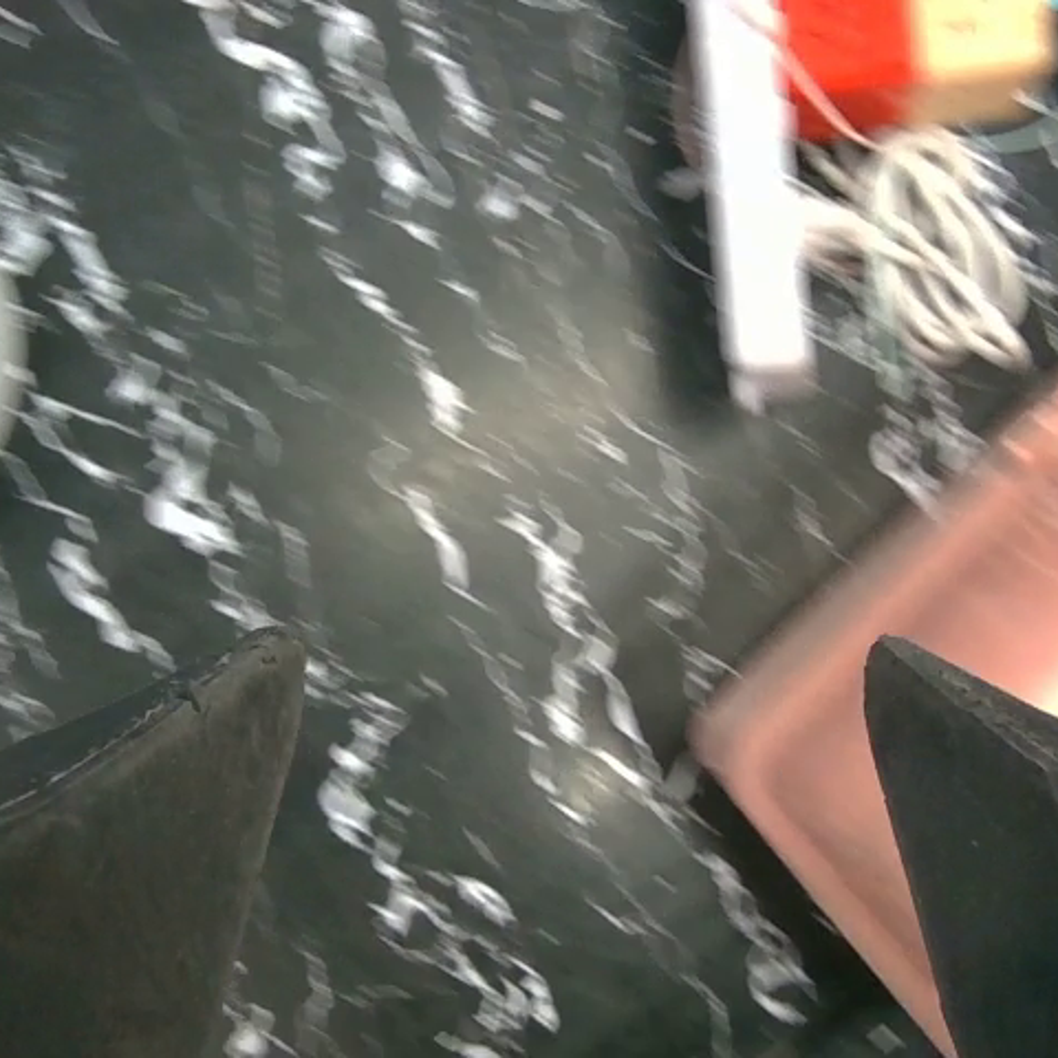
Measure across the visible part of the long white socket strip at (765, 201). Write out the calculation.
Physical size ≈ 3.7 cm
Edge pixels: (709, 207), (797, 198)
Size in the image = √((797 − 709)² + (207 − 198)²) = 88 px
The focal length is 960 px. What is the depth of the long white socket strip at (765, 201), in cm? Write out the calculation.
Distance from the camera = focal length × physical size ÷ size in the image = 960 × 3.7 ÷ 88 = 40.4 cm
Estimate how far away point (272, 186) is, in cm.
44.5
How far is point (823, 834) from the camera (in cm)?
33.0
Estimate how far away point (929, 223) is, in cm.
48.9
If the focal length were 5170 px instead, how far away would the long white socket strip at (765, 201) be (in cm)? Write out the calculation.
Distance from the camera = focal length × physical size ÷ size in the image = 5170 × 3.7 ÷ 88 = 217.4 cm
